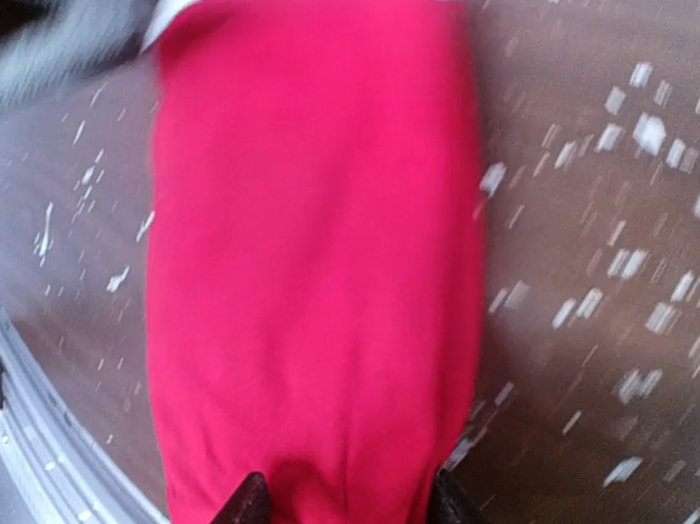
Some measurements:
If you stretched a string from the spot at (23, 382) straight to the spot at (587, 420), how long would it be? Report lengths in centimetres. 35.1 cm
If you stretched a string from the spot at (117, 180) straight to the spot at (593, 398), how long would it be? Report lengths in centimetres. 19.6 cm
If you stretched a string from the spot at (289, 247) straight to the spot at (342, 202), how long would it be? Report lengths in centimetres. 1.9 cm
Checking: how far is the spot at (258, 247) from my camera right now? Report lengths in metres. 0.112 m
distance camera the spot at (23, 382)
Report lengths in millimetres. 240 mm
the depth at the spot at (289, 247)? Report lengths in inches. 4.2 in
